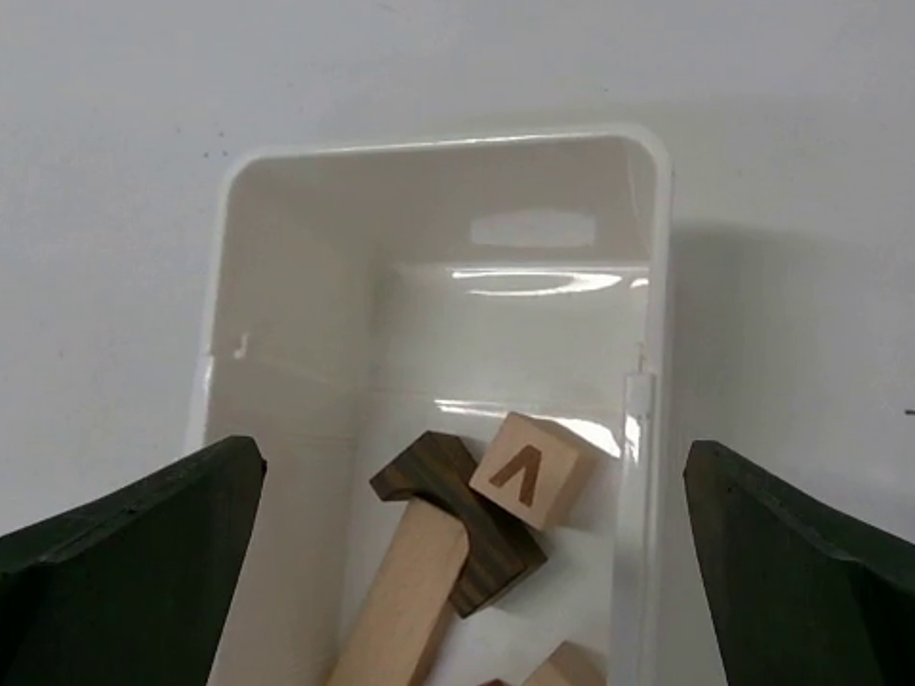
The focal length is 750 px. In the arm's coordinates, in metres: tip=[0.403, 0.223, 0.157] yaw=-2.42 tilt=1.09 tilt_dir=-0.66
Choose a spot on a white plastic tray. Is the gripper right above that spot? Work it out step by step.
White plastic tray: at (447, 284)
Going straight down, the gripper lands at: (612, 476)
Offset right in the image ≈ -0.066 m
Offset up in the image ≈ 0.078 m
Image right, in the arm's axes = (cos(yaw), sin(yaw)) = (cos(-2.42), sin(-2.42)) = (-0.751, -0.661)
Image up, in the arm's axes = (-sin(yaw), cos(yaw)) = (0.661, -0.751)
Move = offset right * image right + offset up * image up = -0.066 * (-0.751, -0.661) + 0.078 * (0.661, -0.751) = (0.101, -0.015) m
Goal = tip + move = (0.403, 0.223) + (0.101, -0.015) = (0.504, 0.208) m
Length of the move = sqrt(0.101^2 + (-0.015)^2) = 0.102 m
Lined up (within 0.02 m)? 0.102 >= 0.02, so no
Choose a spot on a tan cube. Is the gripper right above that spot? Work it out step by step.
Tan cube: at (534, 469)
Going straight down, the gripper lands at: (612, 476)
Offset right in the image ≈ -0.020 m
Offset up in the image ≈ 0.002 m
Image right, in the arm's axes = (cos(yaw), sin(yaw)) = (cos(-2.42), sin(-2.42)) = (-0.751, -0.661)
Image up, in the arm's axes = (-sin(yaw), cos(yaw)) = (0.661, -0.751)
Move = offset right * image right + offset up * image up = -0.020 * (-0.751, -0.661) + 0.002 * (0.661, -0.751) = (0.016, 0.012) m
Goal = tip + move = (0.403, 0.223) + (0.016, 0.012) = (0.419, 0.235) m
Length of the move = sqrt(0.016^2 + 0.012^2) = 0.02000 m
Lined up (within 0.02 m)? 0.02000 >= 0.02, so no
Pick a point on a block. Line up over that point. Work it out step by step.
Block: at (399, 627)
Going straight down, the gripper lands at: (612, 476)
Offset right in the image ≈ -0.077 m
Offset up in the image ≈ -0.055 m
Image right, in the arm's axes = (cos(yaw), sin(yaw)) = (cos(-2.42), sin(-2.42)) = (-0.751, -0.661)
Image up, in the arm's axes = (-sin(yaw), cos(yaw)) = (0.661, -0.751)
Move = offset right * image right + offset up * image up = -0.077 * (-0.751, -0.661) + (-0.055) * (0.661, -0.751) = (0.021, 0.092) m
Goal = tip + move = (0.403, 0.223) + (0.021, 0.092) = (0.424, 0.315) m
Length of the move = sqrt(0.021^2 + 0.092^2) = 0.094 m
Lined up before moving (within 0.02 m)? 0.094 >= 0.02, so no
